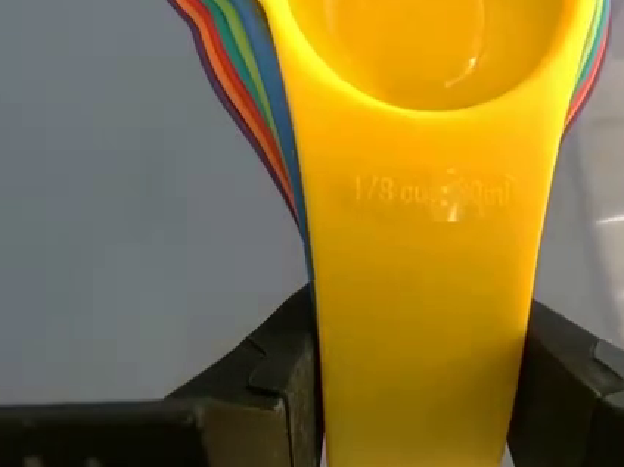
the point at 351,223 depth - 7.1 centimetres
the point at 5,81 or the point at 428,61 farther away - the point at 5,81
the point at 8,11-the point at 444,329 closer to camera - the point at 444,329
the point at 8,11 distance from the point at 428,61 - 22.9 centimetres
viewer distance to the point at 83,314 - 20.9 centimetres
